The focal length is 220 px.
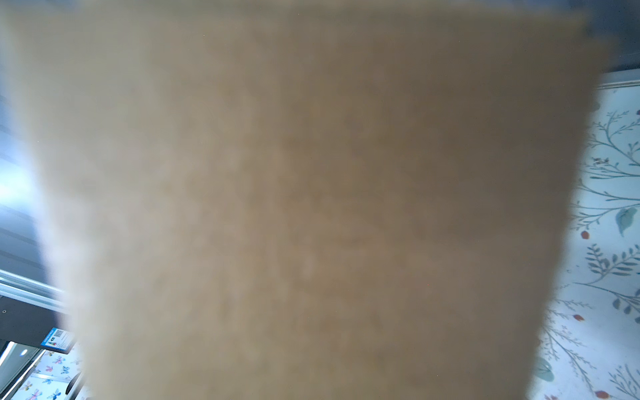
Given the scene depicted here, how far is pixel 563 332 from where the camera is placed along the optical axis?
0.793ft

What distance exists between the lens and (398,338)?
0.183 feet

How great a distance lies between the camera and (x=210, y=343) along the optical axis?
55 mm

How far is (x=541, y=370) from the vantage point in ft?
0.791

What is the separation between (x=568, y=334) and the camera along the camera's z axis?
0.783ft

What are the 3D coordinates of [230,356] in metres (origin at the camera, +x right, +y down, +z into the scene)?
(-0.019, 0.037, 0.056)

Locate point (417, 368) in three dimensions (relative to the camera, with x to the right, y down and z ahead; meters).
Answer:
(0.027, 0.040, 0.055)

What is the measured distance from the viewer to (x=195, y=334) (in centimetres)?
5.6

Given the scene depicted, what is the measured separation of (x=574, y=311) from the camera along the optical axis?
24.3 centimetres

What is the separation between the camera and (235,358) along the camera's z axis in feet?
0.183

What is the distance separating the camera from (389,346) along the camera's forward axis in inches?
2.20

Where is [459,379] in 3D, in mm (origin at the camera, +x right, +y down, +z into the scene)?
(37, 43, 55)
